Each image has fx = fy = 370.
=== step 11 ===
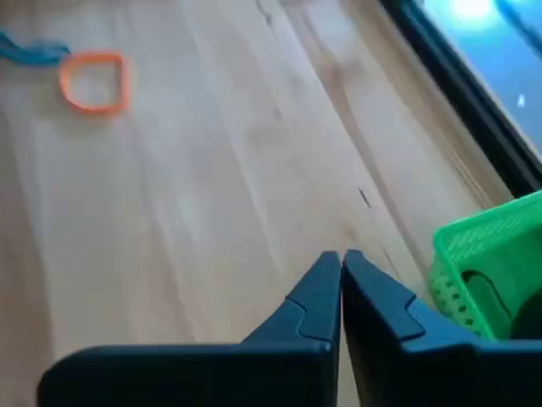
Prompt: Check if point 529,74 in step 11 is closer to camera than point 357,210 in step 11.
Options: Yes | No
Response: No

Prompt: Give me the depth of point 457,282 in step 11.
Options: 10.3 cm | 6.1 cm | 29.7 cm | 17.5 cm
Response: 17.5 cm

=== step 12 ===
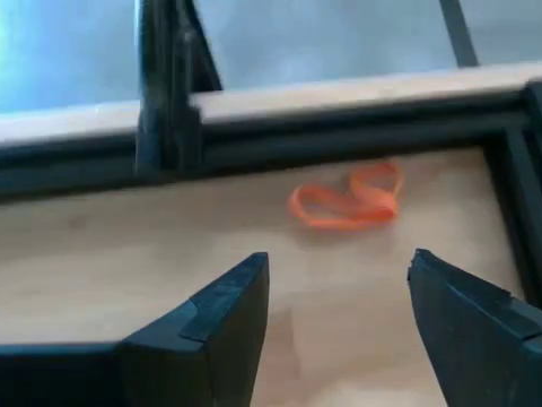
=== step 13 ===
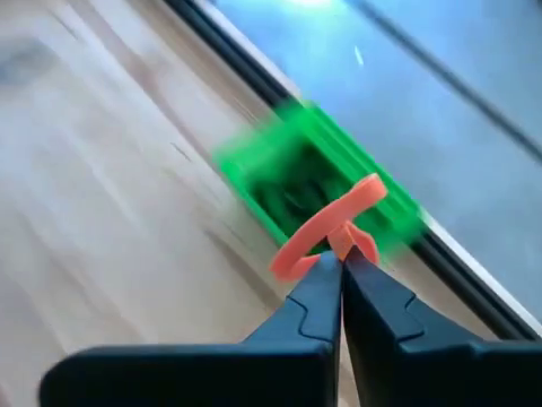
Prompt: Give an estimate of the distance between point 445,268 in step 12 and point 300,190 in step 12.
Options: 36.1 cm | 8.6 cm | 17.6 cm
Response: 8.6 cm

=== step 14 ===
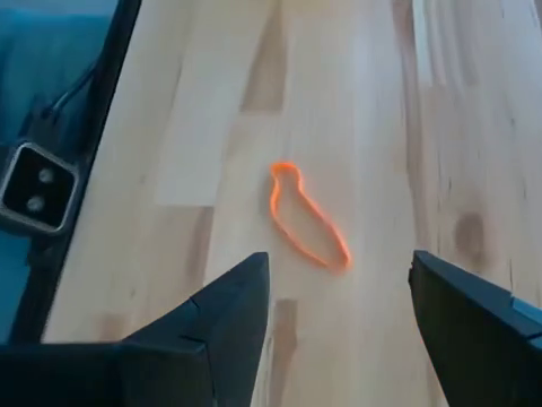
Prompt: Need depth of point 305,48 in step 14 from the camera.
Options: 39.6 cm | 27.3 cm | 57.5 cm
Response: 27.3 cm

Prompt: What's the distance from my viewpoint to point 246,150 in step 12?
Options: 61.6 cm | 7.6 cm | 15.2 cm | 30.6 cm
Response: 15.2 cm

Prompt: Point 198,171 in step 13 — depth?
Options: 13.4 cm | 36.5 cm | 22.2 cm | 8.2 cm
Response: 36.5 cm

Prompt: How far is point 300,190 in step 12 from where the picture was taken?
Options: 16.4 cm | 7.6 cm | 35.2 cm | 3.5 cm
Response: 16.4 cm

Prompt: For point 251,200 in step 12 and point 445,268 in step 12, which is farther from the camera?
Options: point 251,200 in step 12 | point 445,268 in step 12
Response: point 251,200 in step 12

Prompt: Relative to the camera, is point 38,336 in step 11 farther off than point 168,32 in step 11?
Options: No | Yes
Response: No

